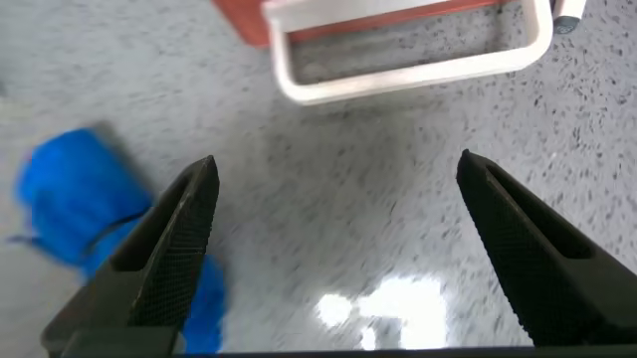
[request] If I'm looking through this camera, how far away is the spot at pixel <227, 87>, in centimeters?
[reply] 23 cm
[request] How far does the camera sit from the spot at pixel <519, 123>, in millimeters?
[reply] 210 mm
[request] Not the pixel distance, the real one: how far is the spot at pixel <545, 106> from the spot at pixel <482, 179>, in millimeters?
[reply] 150 mm
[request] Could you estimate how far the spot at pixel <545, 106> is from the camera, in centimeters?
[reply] 21 cm
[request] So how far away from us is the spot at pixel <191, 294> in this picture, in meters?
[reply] 0.09 m
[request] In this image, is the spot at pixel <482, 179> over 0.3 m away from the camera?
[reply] No
